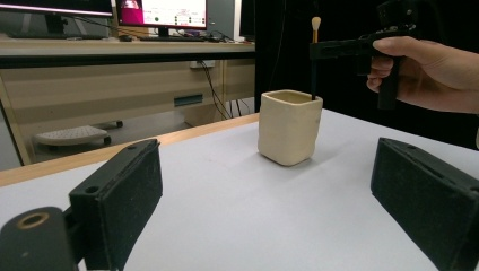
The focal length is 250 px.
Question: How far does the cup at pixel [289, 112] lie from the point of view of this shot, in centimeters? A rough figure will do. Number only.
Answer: 36

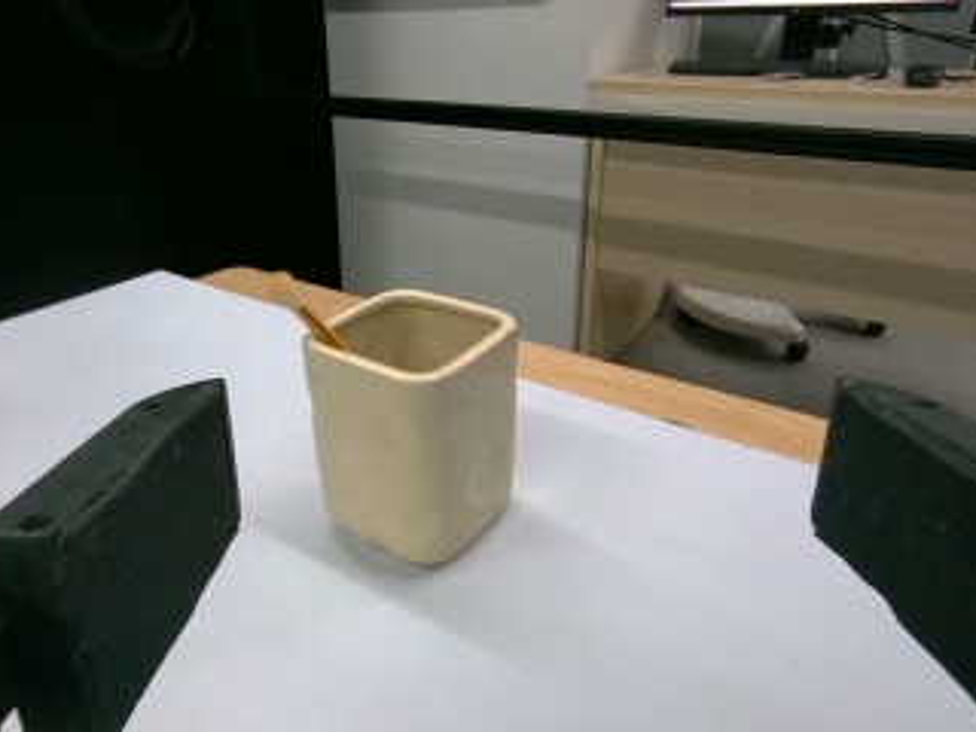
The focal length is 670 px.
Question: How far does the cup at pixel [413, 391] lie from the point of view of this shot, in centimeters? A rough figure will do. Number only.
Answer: 26

